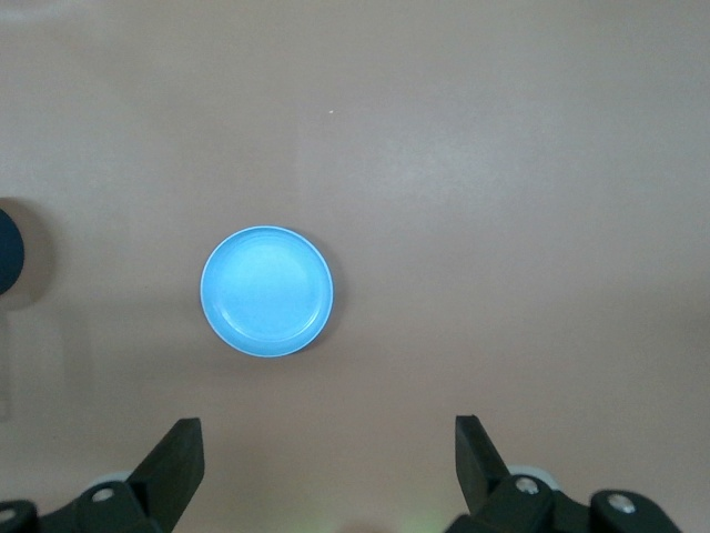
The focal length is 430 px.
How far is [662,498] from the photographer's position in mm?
689

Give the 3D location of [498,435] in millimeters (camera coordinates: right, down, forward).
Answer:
(225, 267, 680)

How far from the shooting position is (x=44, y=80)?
0.626 m

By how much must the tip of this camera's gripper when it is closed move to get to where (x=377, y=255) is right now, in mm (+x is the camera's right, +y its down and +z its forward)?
(41, -78, 486)

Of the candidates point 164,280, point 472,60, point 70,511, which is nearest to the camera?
point 70,511

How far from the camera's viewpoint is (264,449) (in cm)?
68.6

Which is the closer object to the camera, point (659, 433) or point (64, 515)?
point (64, 515)

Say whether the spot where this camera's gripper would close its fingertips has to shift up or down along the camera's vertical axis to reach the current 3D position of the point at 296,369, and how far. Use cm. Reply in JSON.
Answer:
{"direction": "down", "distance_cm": 9.8}

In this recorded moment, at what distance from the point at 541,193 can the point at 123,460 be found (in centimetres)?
78.1

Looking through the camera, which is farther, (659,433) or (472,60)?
(659,433)

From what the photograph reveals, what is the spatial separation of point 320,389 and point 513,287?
1.107ft

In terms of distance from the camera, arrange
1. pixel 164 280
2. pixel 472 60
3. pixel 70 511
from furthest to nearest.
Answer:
pixel 164 280
pixel 472 60
pixel 70 511

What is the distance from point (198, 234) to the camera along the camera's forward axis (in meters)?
0.649

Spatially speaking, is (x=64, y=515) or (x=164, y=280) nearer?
(x=64, y=515)

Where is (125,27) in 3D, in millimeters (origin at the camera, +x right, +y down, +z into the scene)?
(-336, -349, 616)

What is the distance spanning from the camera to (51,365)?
0.675 m

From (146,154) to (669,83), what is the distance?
77.3 cm

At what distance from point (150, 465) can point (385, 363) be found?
1.862ft

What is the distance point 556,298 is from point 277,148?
18.79 inches

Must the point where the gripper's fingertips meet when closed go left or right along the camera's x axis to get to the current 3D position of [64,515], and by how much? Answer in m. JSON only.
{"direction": "left", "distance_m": 0.059}

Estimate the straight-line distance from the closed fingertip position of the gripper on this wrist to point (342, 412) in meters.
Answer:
0.541

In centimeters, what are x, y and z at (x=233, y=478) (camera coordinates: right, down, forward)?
(-20.1, 34.0, 69.2)

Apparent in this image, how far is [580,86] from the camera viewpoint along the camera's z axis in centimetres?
62.0

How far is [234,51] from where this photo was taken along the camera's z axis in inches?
24.35

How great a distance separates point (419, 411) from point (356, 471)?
143 millimetres

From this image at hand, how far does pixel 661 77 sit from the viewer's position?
24.29 inches

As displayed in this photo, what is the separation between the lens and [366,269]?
2.139 feet
